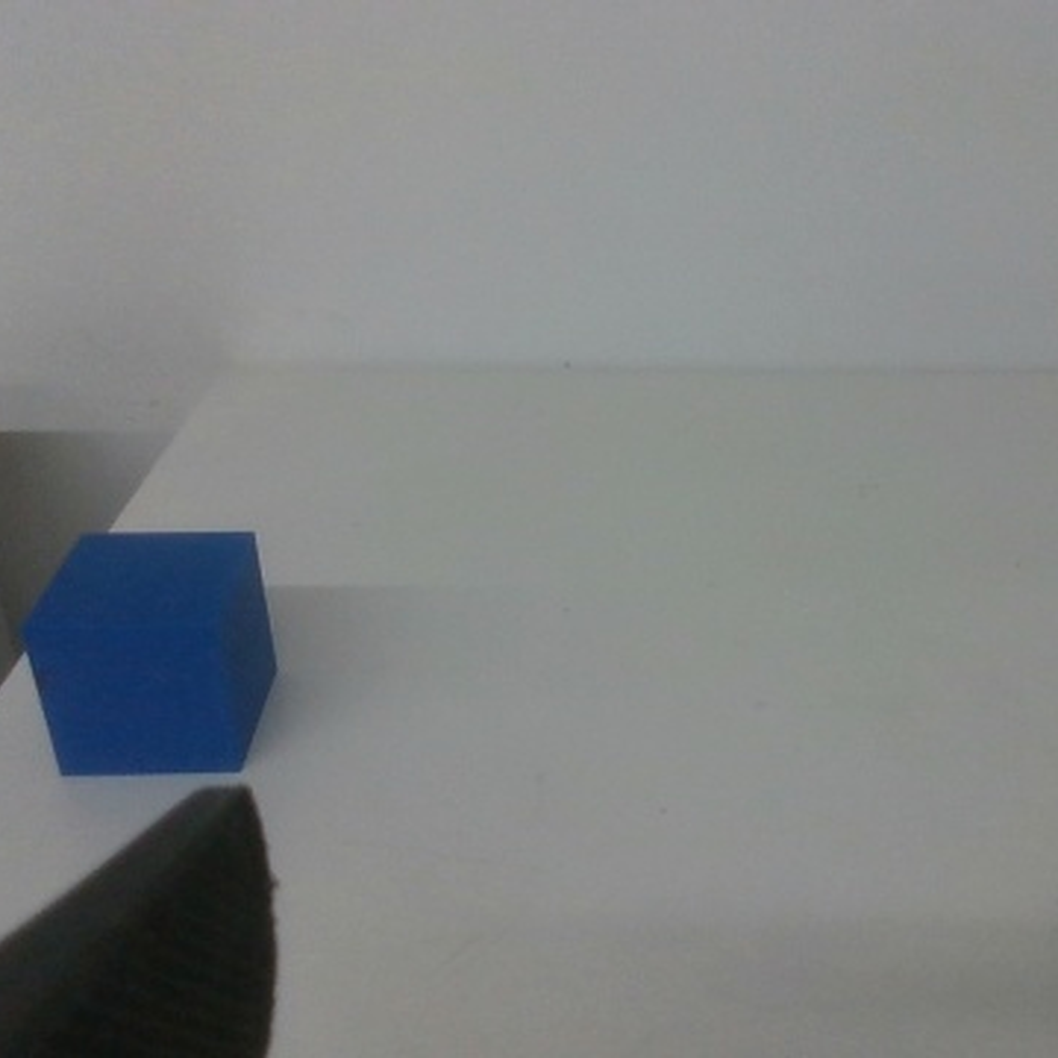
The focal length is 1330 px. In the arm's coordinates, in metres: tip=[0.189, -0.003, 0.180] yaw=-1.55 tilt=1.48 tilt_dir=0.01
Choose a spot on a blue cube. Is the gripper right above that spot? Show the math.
Blue cube: at (151, 618)
Spot straight below the gripper: below the picture
Offset right in the picture: about -0.134 m
Offset up in the picture: about 0.222 m
Picture right, in the arm's axes = (cos(yaw), sin(yaw)) = (cos(-1.55), sin(-1.55)) = (0.021, -1.000)
Picture up, in the arm's axes = (-sin(yaw), cos(yaw)) = (1.000, 0.021)
Move = offset right * picture right + offset up * picture up = -0.134 * (0.021, -1.000) + 0.222 * (1.000, 0.021) = (0.219, 0.139) m
New position = tip + move = (0.189, -0.003) + (0.219, 0.139) = (0.408, 0.136) m
Distance to move = sqrt(0.219^2 + 0.139^2) = 0.259 m
Lined up (within 0.02 m)? 0.259 >= 0.02, so no
